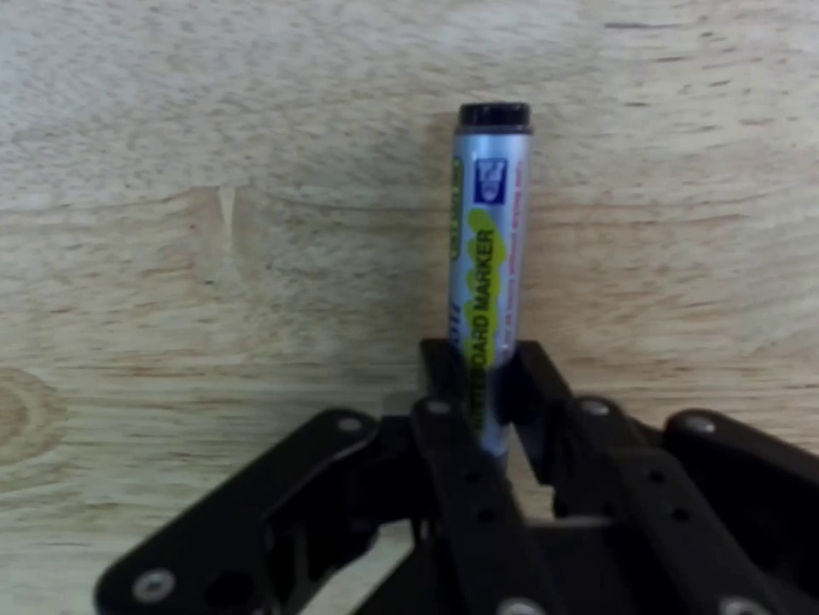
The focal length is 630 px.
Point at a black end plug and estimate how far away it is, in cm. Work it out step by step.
Position in the image: (495, 116)
Edges: (458, 117), (530, 117)
Size in the image = 530 - 458 = 72 px
True size: about 1.6 cm
Distance from the camera = focal length * true size / size in the image = 630 * 1.6 / 72 = 14.0 cm
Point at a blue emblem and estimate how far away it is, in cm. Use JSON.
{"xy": [490, 181], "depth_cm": 14.2}
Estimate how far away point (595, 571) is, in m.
0.087
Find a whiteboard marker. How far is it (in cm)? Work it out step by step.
Position in the image: (484, 282)
Edges: (449, 278), (519, 282)
Size in the image = sqrt((519 - 449)^2 + (282 - 278)^2) = 70 px
True size: about 1.7 cm
Distance from the camera = focal length * true size / size in the image = 630 * 1.7 / 70 = 15.3 cm
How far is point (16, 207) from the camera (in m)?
0.170
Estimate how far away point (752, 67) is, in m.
0.160
